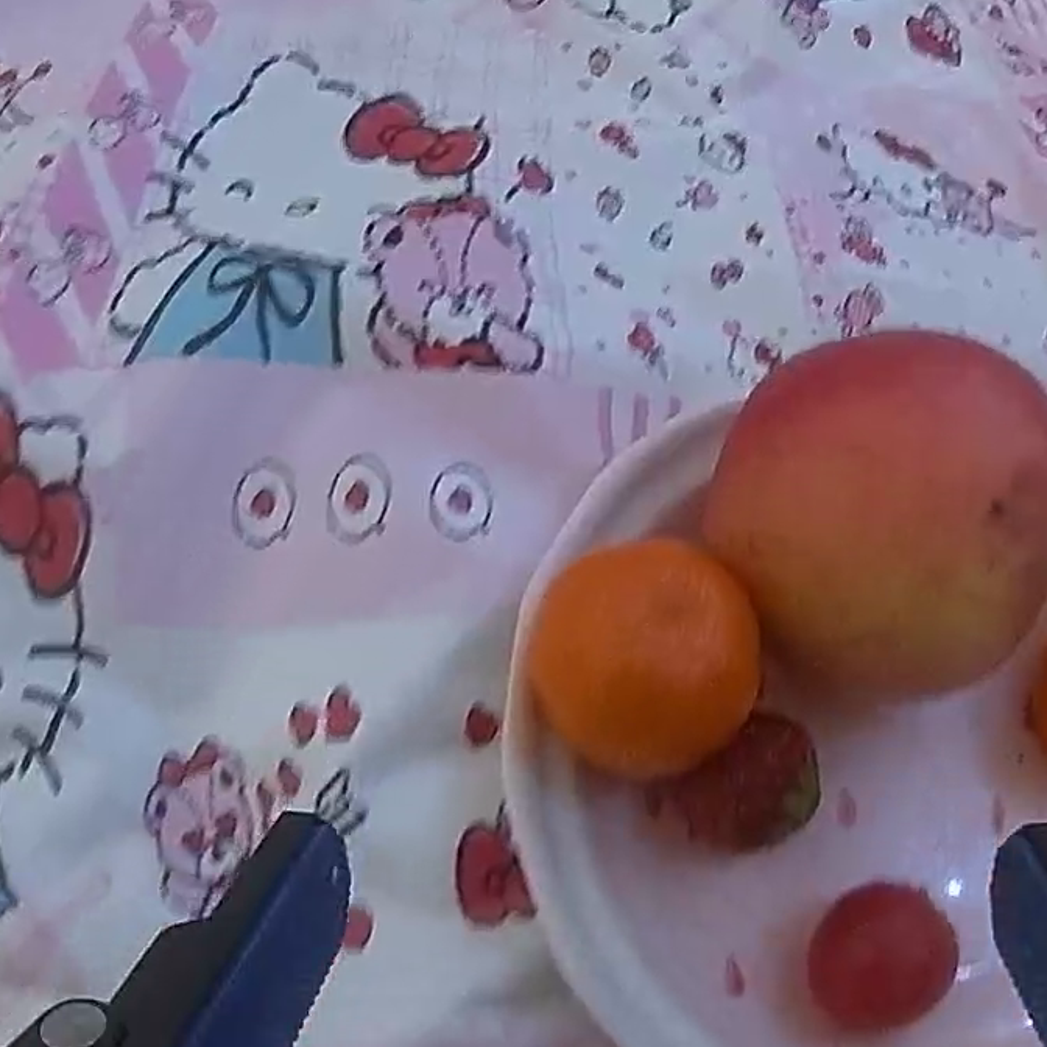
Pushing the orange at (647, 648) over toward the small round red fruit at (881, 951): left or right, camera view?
Right
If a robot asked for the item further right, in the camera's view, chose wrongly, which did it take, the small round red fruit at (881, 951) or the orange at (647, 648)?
The orange
